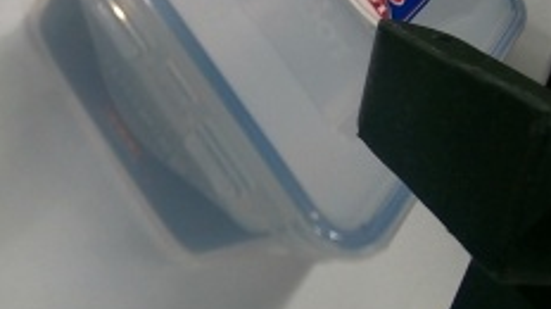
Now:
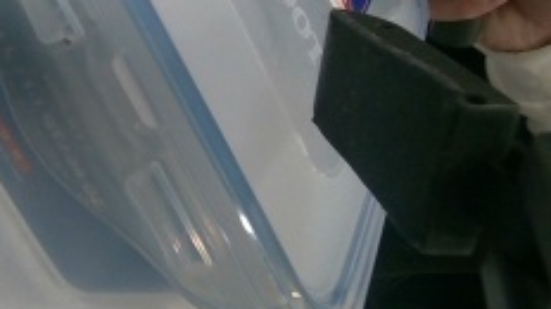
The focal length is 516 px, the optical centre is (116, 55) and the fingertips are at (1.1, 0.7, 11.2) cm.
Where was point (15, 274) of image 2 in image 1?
[143, 240]
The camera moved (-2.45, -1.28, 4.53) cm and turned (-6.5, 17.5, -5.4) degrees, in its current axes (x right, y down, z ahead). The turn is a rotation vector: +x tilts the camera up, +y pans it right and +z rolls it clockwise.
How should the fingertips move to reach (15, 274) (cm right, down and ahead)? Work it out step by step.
Match in image 1: (143, 240)
Lens distortion: small
Corrected for the turn = (143, 240) rotated by (6.5, -17.5, 5.4) degrees = (-31, 175)
Disparity in y = 175 − 274 = -99 px
Pixels from centre = 175 − 55 = 120 px
Depth = (focal length × move down − pixels from centre × move ahead) / disparity = (516 × (-1.28) − 120 × 4.53) / (-99) = (-660.48 − 543.6) / (-99) = -1204.08 / (-99) = 12.2 cm
Right of the camera = (x − centre x) × depth / focal length = (15 − 116) × 12.2 / 516 = -2.4 cm
Down from the camera = (y − centre y) × depth / focal length = (274 − 55) × 12.2 / 516 = 5.2 cm
From the fingertips = (right, down, depth) − fingertips = (-2.4, 5.2, 12.2) − (1.1, 0.7, 11.2) = (-3.5, 4.5, 1.0) cm
Is that point where the fingertips would close? no
